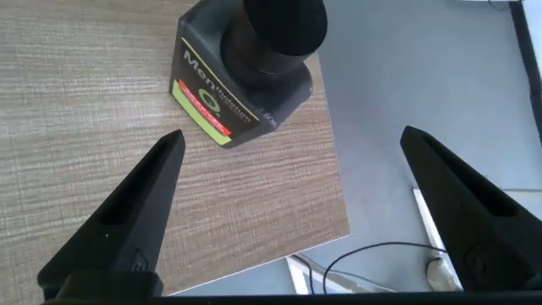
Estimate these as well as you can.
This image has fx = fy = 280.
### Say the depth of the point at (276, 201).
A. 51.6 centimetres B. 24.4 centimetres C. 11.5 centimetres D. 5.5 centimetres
B. 24.4 centimetres

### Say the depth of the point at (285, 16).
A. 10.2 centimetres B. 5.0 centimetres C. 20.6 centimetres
A. 10.2 centimetres

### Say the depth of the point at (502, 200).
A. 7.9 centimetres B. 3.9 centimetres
A. 7.9 centimetres

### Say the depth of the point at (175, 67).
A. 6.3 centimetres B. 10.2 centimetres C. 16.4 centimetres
C. 16.4 centimetres

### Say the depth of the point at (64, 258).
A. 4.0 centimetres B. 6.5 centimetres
B. 6.5 centimetres

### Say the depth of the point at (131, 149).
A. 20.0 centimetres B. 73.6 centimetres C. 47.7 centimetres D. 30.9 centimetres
A. 20.0 centimetres

